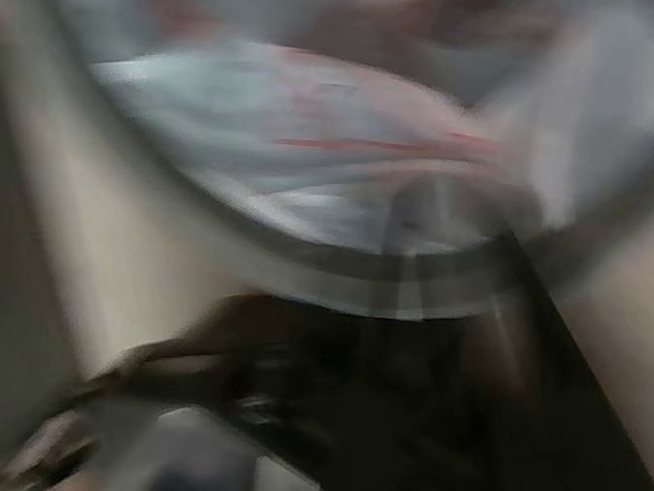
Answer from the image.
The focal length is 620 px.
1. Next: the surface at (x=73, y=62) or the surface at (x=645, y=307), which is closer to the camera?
Of the surface at (x=73, y=62) and the surface at (x=645, y=307), the shallower in depth is the surface at (x=73, y=62).
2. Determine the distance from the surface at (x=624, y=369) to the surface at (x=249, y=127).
The straight-line distance between the surface at (x=624, y=369) and the surface at (x=249, y=127) is 45.9 cm.
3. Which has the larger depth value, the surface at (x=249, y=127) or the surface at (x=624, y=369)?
Of the two, the surface at (x=249, y=127) and the surface at (x=624, y=369), the farther is the surface at (x=624, y=369).
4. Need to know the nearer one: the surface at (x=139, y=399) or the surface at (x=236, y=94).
Of the surface at (x=139, y=399) and the surface at (x=236, y=94), nearest the camera position is the surface at (x=236, y=94).
